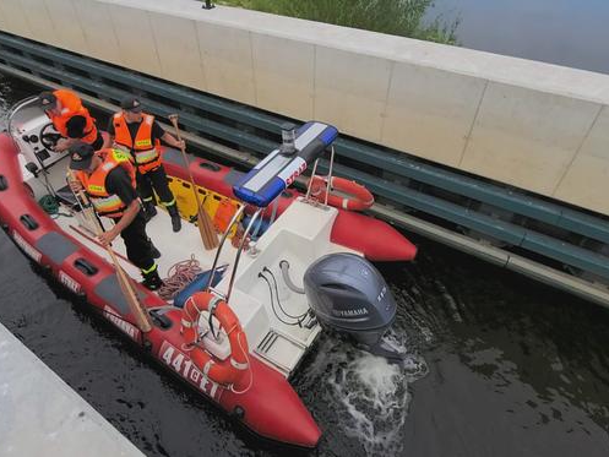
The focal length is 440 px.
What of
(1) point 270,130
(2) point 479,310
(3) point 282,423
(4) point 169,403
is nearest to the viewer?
(3) point 282,423

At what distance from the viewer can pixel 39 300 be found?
13.4 feet

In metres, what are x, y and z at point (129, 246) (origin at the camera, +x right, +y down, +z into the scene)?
(-1.39, 0.15, 3.42)

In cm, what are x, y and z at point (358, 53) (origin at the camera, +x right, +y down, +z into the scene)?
(47, -154, 383)

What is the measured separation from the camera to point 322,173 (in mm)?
4820

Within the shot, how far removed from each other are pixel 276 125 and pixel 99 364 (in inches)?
115

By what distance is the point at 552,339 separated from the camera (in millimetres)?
3758

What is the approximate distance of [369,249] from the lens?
12.8 ft

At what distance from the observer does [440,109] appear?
3748mm

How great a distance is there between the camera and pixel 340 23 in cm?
571

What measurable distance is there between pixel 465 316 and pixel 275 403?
1964mm

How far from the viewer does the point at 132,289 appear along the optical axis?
10.8 feet

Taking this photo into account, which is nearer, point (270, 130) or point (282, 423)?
point (282, 423)

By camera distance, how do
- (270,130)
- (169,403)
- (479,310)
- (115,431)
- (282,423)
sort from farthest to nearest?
(270,130), (479,310), (169,403), (282,423), (115,431)

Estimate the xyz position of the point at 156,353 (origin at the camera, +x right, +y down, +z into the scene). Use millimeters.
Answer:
(-1125, 948, 3274)

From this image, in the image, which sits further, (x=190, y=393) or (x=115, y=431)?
(x=190, y=393)

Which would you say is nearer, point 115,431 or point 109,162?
point 115,431

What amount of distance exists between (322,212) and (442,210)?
1.28 meters

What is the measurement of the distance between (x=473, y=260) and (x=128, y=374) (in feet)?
11.0

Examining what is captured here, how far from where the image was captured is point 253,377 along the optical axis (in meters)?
2.94

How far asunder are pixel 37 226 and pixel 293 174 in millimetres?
2713

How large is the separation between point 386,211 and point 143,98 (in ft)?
12.1

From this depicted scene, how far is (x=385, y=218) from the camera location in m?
4.71
